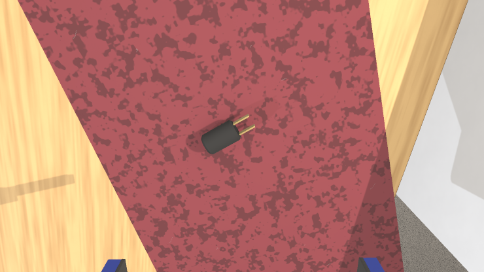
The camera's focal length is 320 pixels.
- Estimate the left/right move needed to align the gripper with the plug. Use cm.
- 1.7 centimetres to the left
- How much do the fingers need to go left or right to get in line with the spot at column 37, row 129? Use cm.
- 21.3 centimetres to the left
- Robot, how far are your fingertips from the spot at column 285, row 137? Use cm.
- 21.4 centimetres
- The spot at column 37, row 129: how far in front of the fingers, along the direction the hand points? Use cm.
- 19.9 centimetres
- Looking through the gripper camera, what's the vertical distance between the gripper's aim line and the plug? Use cm.
- 0.2 centimetres up
- Am I, at my fingertips, closer than 13 centimetres to the spot at column 74, row 142? Reply YES or NO.
- NO
- Determine the vertical component, in the gripper camera image, of the spot at column 37, row 129's offset from the gripper's pointing line. Use cm.
- 0.4 centimetres up
- How far does the arm still need to advance before the fingertips are even with the plug? Use cm.
- 18.4 centimetres
